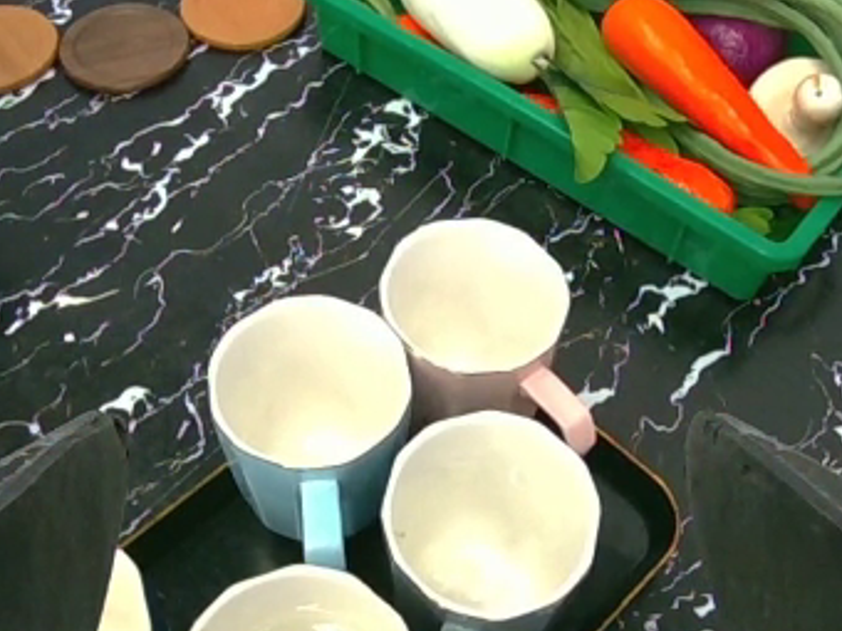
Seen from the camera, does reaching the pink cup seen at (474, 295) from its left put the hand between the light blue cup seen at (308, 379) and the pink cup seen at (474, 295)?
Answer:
yes
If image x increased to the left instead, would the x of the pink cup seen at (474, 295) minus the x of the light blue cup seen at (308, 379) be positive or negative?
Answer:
negative
